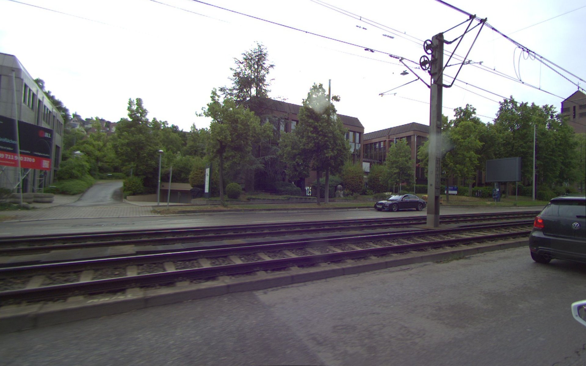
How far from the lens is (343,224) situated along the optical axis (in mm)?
12411

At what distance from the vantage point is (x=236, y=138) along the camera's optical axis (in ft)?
68.3

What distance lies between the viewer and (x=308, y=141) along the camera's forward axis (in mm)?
24648

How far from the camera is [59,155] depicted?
42.8 metres

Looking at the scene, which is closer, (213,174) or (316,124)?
(316,124)

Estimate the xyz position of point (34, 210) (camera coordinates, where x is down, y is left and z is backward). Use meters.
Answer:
(1.43, 15.04, -17.35)

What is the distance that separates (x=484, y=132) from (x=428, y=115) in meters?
32.9

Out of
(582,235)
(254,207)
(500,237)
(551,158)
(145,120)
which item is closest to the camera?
(582,235)

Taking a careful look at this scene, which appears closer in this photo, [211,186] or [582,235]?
[582,235]

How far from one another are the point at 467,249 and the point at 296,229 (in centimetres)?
490

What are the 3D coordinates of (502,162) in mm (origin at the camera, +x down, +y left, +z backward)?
(-2779, -25803, -37428)

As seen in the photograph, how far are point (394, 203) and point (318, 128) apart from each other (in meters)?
8.97

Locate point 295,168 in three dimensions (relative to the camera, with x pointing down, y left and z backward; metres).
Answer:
(-1.35, -0.06, -25.02)

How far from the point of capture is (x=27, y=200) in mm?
20988

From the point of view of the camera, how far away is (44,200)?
22451mm

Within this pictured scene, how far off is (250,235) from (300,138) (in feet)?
55.3

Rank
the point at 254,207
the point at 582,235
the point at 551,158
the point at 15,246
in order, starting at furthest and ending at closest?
the point at 551,158, the point at 254,207, the point at 15,246, the point at 582,235

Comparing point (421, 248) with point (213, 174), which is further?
point (213, 174)

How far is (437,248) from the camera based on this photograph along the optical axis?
6.62m

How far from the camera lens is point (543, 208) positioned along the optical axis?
4.90m

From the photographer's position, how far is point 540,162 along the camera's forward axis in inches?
2021

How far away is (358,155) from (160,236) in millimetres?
39042

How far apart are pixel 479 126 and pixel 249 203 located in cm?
3228
